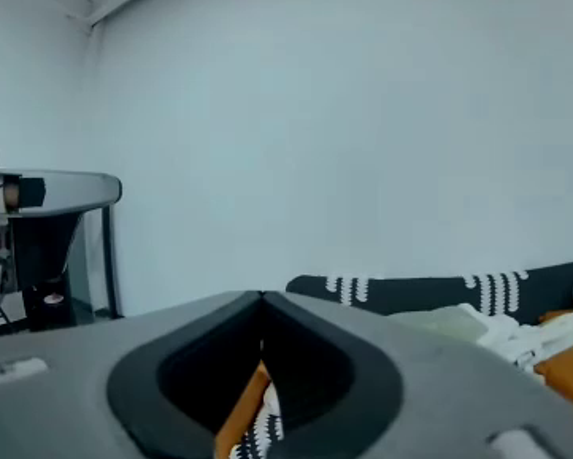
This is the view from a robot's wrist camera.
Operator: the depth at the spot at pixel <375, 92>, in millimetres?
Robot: Maybe 921 millimetres.
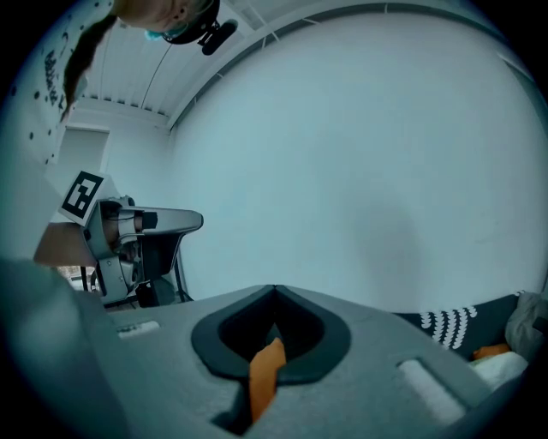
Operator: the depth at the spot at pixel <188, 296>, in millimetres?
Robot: Maybe 1343 millimetres.
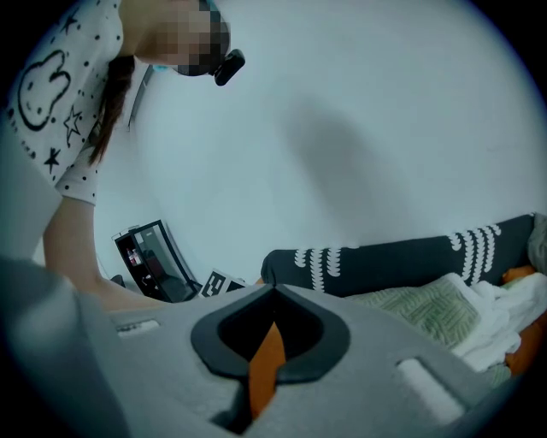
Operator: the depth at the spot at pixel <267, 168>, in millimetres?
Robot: Maybe 495 millimetres.
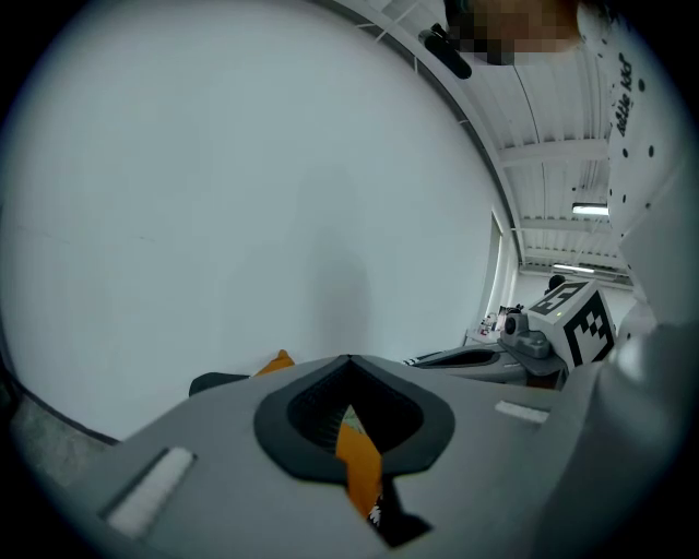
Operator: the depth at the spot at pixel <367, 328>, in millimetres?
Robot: Maybe 689 millimetres.
